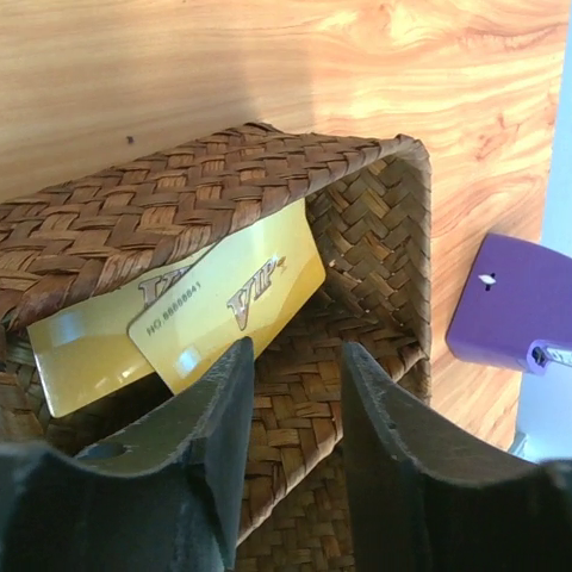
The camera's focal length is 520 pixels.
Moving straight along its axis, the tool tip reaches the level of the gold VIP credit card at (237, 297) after 1.6 inches.
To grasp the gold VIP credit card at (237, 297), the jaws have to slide left.
